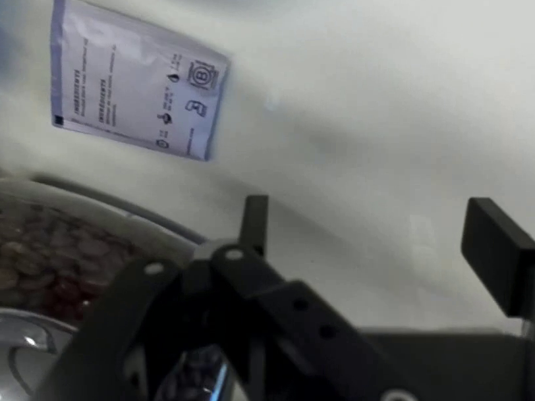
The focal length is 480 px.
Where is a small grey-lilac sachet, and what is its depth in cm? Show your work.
Location: (134, 80)
Opposite edges: (50, 58), (221, 99)
Apparent size = √((221 - 50)² + (99 - 58)²) = 176 px
Actual size ≈ 7.9 cm
Distance = focal length × actual size / apparent size = 480 × 7.9 / 176 = 21.5 cm
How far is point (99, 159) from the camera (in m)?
0.250
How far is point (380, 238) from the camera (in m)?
0.254
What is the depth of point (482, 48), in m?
0.188
